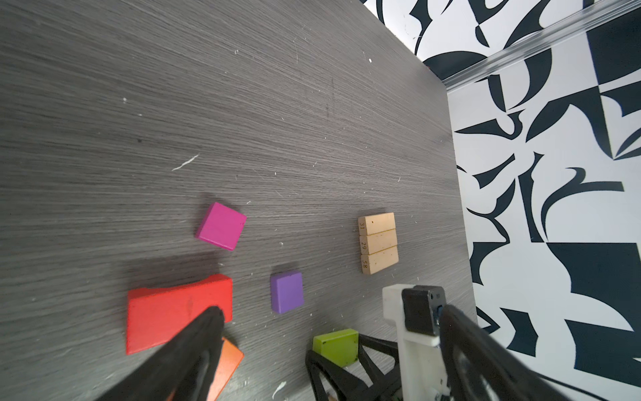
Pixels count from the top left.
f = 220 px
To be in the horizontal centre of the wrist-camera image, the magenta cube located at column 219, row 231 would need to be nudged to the right.
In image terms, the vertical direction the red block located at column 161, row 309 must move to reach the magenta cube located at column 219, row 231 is up.
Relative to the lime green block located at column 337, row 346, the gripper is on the left.
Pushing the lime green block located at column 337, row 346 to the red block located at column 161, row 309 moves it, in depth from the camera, closer
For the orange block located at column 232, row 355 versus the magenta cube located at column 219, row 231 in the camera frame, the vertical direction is down.
